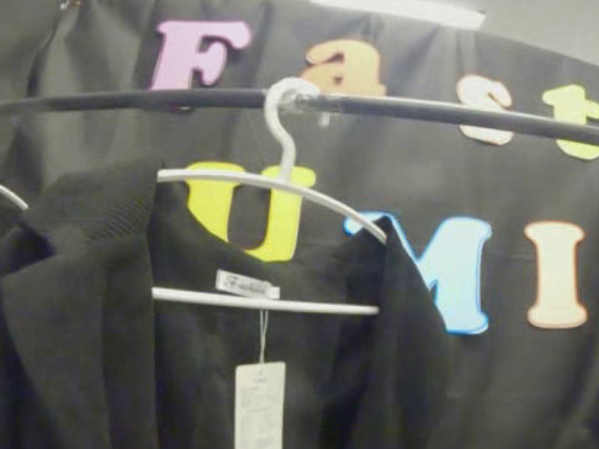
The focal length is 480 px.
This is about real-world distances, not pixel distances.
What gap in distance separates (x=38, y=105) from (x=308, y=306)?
13.68 inches

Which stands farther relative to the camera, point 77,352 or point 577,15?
point 577,15

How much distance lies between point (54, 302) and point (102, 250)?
0.140 feet

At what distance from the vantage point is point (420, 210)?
3.493ft

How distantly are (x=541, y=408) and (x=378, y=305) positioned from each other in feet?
2.300

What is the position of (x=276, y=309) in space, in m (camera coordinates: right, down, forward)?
(-0.020, 0.078, 0.372)

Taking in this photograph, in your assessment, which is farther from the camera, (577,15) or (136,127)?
(577,15)

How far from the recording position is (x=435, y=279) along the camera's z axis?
3.256 ft

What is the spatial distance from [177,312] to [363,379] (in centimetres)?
19.3

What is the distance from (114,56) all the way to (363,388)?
1.227 meters

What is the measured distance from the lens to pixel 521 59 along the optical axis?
3.628 ft

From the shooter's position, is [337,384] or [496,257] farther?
[496,257]

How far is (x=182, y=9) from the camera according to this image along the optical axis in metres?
1.250

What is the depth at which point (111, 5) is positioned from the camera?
1.217m

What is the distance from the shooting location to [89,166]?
1.110 metres

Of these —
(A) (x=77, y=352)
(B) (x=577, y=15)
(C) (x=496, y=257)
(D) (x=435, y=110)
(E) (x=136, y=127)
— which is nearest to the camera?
(A) (x=77, y=352)

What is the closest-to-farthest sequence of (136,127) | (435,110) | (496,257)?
(435,110), (496,257), (136,127)

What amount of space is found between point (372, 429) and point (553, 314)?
694mm

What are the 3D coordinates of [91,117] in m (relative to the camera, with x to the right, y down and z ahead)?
(-0.563, -0.333, 1.138)

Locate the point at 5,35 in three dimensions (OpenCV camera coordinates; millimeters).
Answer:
(-800, -590, 975)

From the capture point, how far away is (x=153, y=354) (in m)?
0.279

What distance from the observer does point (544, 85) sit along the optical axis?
1.057 metres

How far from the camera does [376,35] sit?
4.122 ft
